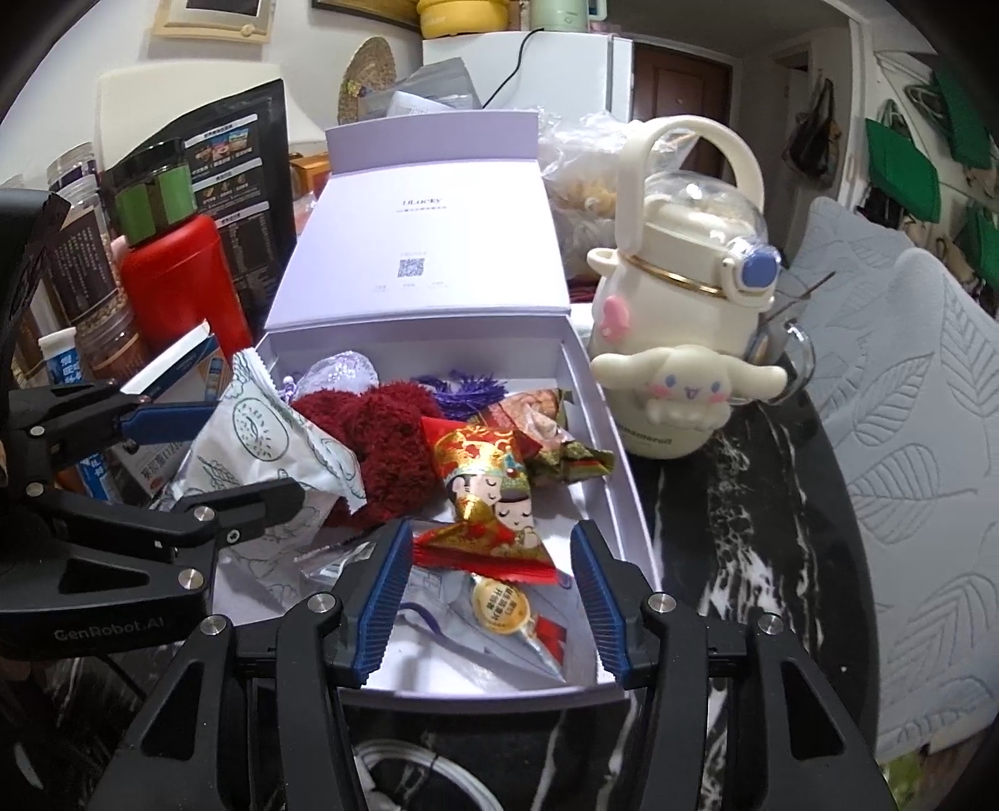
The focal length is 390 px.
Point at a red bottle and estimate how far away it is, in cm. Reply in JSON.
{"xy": [178, 286], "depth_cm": 21.3}
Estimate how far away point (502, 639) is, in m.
0.120
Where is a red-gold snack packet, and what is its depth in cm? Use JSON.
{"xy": [494, 539], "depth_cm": 12.8}
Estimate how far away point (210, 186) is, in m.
0.248
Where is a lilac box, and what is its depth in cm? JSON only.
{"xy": [424, 263], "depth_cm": 26.4}
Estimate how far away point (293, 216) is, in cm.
31.2
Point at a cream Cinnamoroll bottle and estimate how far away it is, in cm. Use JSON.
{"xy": [688, 282], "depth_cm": 14.8}
